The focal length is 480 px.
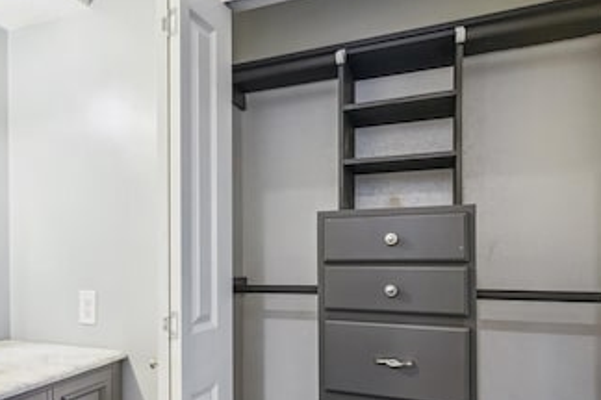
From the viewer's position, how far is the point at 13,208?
1869 millimetres

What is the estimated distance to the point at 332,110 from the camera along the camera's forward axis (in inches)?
90.5

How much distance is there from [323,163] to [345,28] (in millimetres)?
581

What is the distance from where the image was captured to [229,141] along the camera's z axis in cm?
167

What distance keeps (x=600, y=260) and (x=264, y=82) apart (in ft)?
4.79

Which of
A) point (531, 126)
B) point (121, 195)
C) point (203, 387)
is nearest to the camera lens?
point (203, 387)

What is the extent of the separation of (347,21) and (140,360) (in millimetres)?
1668

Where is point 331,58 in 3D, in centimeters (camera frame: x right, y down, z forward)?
(9, -53, 200)

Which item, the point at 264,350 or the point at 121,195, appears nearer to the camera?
the point at 121,195

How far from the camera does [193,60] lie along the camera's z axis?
56.8 inches

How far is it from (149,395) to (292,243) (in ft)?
3.13

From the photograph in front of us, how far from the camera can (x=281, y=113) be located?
235cm

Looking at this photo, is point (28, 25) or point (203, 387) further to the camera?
point (28, 25)

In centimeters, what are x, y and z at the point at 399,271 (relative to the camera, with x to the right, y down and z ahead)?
(30, 24, 161)

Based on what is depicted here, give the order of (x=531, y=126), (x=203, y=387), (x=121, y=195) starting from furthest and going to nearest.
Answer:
(x=531, y=126) → (x=121, y=195) → (x=203, y=387)

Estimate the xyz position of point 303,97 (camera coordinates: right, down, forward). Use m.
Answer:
(-0.01, -0.46, 2.33)

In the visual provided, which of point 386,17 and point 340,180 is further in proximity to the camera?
point 386,17

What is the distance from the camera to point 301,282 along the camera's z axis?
88.2 inches

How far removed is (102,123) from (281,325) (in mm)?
1192

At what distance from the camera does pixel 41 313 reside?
1782 millimetres

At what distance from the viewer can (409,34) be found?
1874 mm

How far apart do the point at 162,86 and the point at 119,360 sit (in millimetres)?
986

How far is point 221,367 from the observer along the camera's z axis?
1531 millimetres
